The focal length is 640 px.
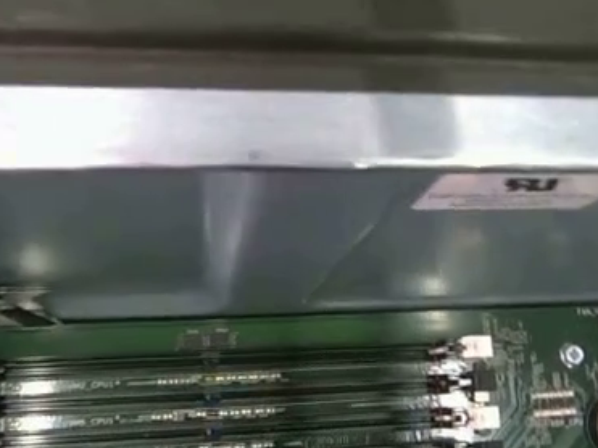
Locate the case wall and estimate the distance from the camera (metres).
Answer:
(268, 228), 0.110 metres

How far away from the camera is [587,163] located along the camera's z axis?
56mm

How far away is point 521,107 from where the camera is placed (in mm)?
56

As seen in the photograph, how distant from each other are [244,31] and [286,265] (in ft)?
0.285

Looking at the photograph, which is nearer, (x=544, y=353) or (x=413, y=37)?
(x=413, y=37)

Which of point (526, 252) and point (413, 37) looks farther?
point (526, 252)

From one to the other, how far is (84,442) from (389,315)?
9.8cm

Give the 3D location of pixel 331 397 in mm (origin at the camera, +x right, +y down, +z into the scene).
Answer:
(10, 53, 191)

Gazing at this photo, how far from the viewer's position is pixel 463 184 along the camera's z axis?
9.3 cm

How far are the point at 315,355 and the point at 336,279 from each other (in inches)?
1.98

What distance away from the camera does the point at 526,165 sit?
0.055m

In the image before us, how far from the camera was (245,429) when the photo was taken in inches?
7.30

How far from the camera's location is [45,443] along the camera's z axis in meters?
0.176

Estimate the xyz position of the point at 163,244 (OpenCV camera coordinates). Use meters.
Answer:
(-0.025, 0.004, 0.119)

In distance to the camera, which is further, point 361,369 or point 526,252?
point 361,369

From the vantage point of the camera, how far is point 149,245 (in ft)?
0.396

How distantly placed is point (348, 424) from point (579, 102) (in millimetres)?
151

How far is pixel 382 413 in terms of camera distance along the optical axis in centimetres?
19.2
